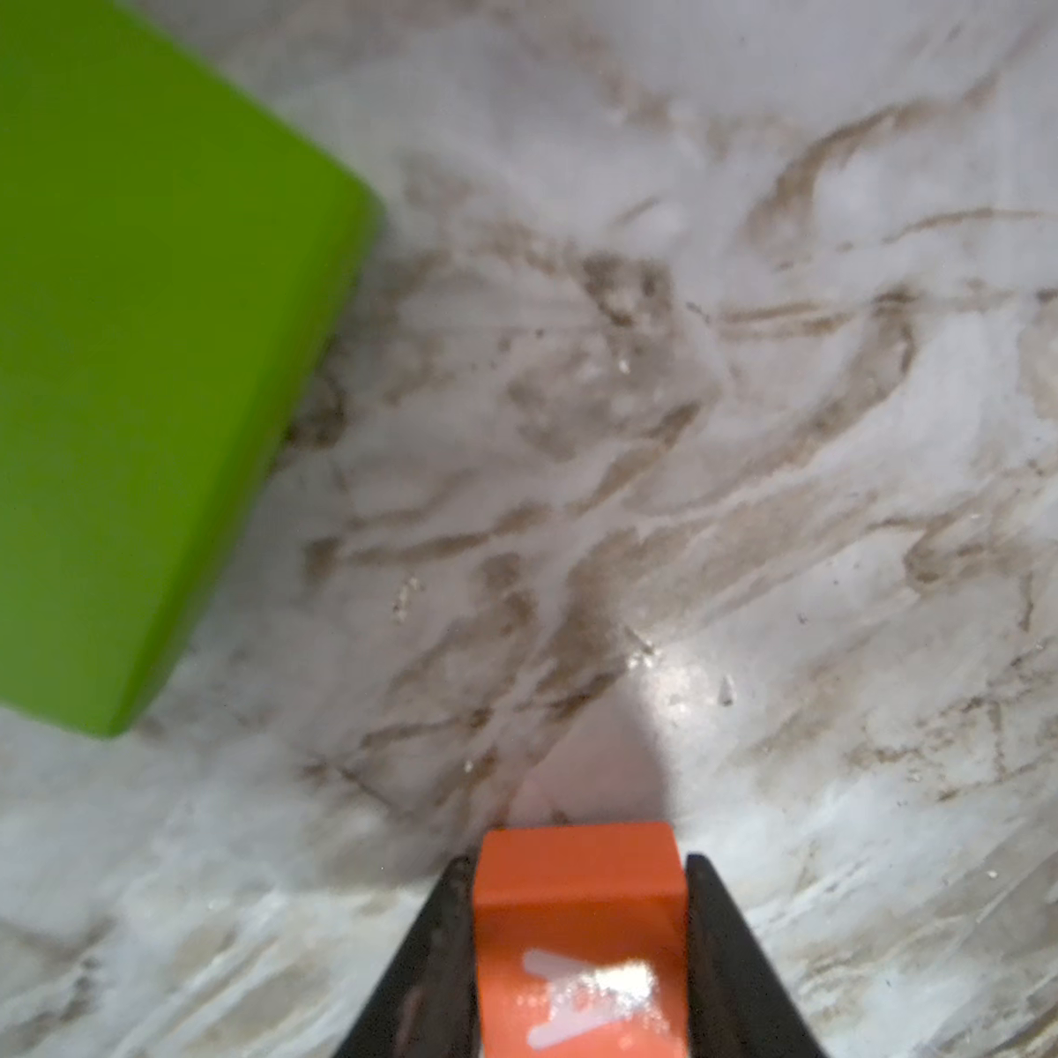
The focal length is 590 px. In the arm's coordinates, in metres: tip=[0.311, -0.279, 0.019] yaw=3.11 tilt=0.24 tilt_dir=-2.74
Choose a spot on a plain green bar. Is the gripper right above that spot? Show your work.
Plain green bar: pixel (70, 519)
Where the gripper would land: (587, 882)
Gap right in the image ≈ -0.051 m
Gap up in the image ≈ 0.064 m
Image right, in the arm's axes = (cos(yaw), sin(yaw)) = (cos(3.11), sin(3.11)) = (-1.000, 0.032)
Image up, in the arm's axes = (-sin(yaw), cos(yaw)) = (-0.032, -1.000)
Move = gap right × image right + gap up × image up = -0.051 × (-1.000, 0.032) + 0.064 × (-0.032, -1.000) = (0.049, -0.066) m
Target = tip + move = (0.311, -0.279) + (0.049, -0.066) = (0.360, -0.345) m
Length of the move = √(0.049² + (-0.066)²) = 0.082 m
Lined up (within 0.02 m)? 0.082 ≥ 0.02, so no
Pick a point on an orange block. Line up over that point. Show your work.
Orange block: pixel (581, 897)
Where the gripper would land: (587, 882)
Gap right in the image ≈ -0.003 m
Gap up in the image ≈ 0.012 m, ignoring height (the point only appears below the landing spot because of the viewpoint)
Image right, in the arm's axes = (cos(yaw), sin(yaw)) = (cos(3.11), sin(3.11)) = (-1.000, 0.032)
Image up, in the arm's axes = (-sin(yaw), cos(yaw)) = (-0.032, -1.000)
Move = gap right × image right + gap up × image up = -0.003 × (-1.000, 0.032) + 0.012 × (-0.032, -1.000) = (0.003, -0.012) m
Target = tip + move = (0.311, -0.279) + (0.003, -0.012) = (0.314, -0.291) m
Length of the move = √(0.003² + (-0.012)²) = 0.012 m
Lined up before moving (within 0.02 m)? 0.012 < 0.02, so yes
